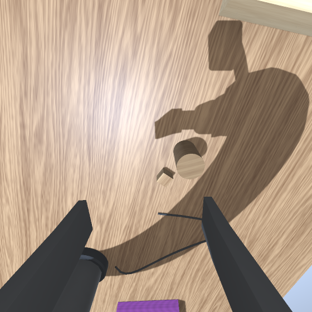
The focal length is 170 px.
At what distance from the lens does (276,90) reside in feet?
0.754

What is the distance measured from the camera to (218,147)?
26.1 centimetres

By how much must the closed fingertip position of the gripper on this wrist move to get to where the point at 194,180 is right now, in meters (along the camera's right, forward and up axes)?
(0.071, 0.175, -0.003)

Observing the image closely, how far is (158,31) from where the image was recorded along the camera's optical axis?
0.208 m

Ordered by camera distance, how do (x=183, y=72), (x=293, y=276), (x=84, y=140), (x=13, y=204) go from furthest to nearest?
(x=293, y=276)
(x=13, y=204)
(x=84, y=140)
(x=183, y=72)

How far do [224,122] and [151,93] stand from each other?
0.373 feet

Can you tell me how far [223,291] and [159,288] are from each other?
0.145 meters

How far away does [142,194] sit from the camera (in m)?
0.297

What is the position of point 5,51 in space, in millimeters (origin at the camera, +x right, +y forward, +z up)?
(-195, 220, 135)

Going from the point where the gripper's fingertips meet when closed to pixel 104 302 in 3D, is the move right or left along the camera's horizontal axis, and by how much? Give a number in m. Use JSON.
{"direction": "left", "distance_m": 0.121}

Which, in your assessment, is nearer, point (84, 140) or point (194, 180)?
point (84, 140)

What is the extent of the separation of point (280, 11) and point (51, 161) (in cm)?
34.9

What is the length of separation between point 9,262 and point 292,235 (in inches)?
23.06

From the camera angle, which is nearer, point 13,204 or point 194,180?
point 194,180

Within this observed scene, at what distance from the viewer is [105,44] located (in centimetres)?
21.4

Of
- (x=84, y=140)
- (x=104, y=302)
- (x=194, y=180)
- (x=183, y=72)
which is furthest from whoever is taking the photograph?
(x=104, y=302)

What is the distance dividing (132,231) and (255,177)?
0.797 ft

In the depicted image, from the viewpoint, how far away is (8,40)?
215 millimetres

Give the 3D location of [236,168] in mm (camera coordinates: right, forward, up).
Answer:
(130, 274, -20)

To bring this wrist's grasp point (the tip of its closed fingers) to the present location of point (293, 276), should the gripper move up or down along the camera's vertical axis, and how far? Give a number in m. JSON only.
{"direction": "down", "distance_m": 0.222}

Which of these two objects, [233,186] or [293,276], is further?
[293,276]

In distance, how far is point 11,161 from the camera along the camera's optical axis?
10.98 inches

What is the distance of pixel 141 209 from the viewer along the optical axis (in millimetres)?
309

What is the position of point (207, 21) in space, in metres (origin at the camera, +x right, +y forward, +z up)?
(0.062, 0.203, 0.161)

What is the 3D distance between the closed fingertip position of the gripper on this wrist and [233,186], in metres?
0.225

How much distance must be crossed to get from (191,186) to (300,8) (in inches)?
9.52

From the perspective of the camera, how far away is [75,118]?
25.0cm
